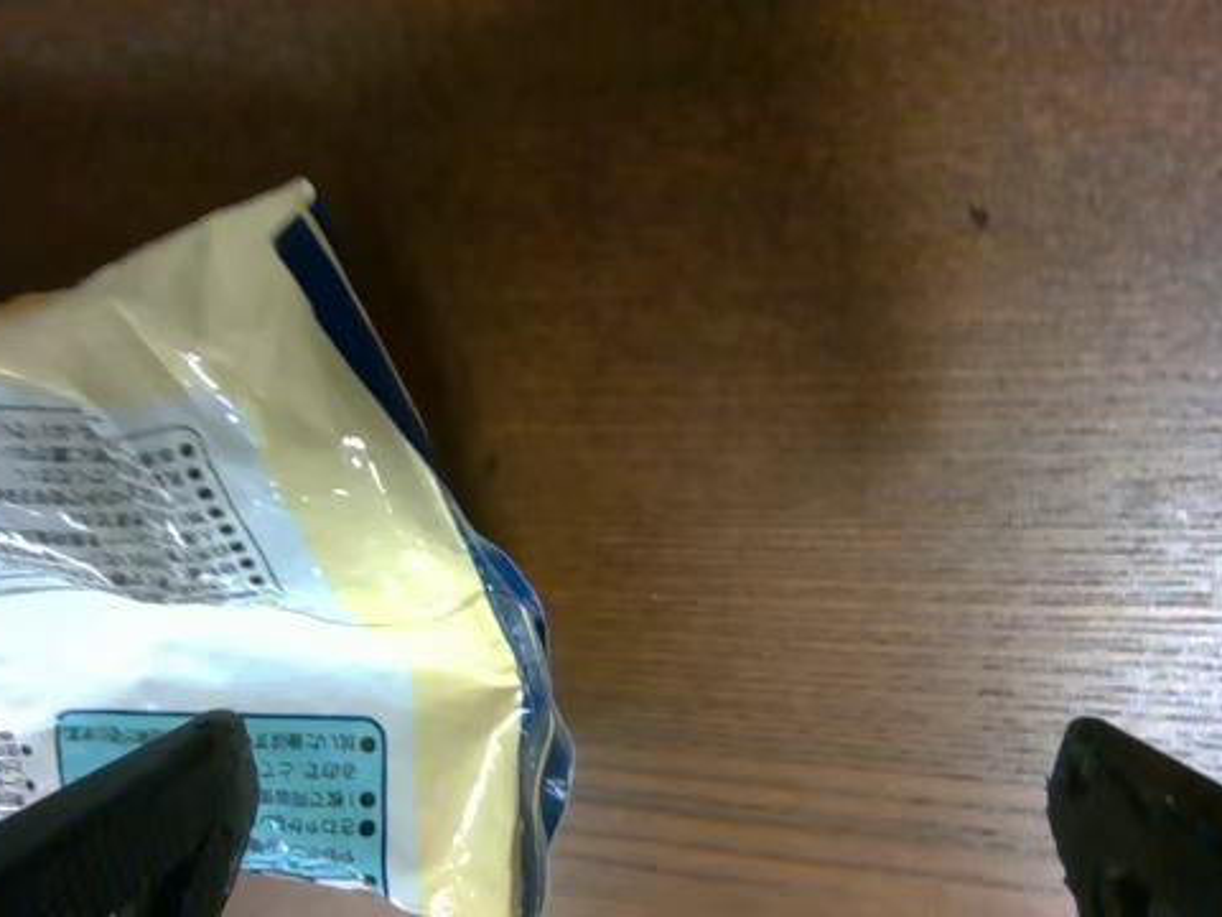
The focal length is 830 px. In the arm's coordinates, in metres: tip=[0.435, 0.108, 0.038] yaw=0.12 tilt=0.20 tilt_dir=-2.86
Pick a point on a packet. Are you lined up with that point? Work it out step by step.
Packet: at (161, 538)
Where the gripper would land: (702, 554)
Error right in the image ≈ -0.069 m
Error up in the image ≈ 0.013 m
Image right, in the arm's axes = (cos(yaw), sin(yaw)) = (cos(0.12), sin(0.12)) = (0.993, 0.120)
Image up, in the arm's axes = (-sin(yaw), cos(yaw)) = (-0.120, 0.993)
Move = error right · image right + error up · image up = -0.069 · (0.993, 0.120) + 0.013 · (-0.120, 0.993) = (-0.070, 0.005) m
New position = tip + move = (0.435, 0.108) + (-0.070, 0.005) = (0.365, 0.113) m
Distance to move = √((-0.070)² + 0.005²) = 0.070 m
Lined up (within 0.02 m)? 0.070 ≥ 0.02, so no
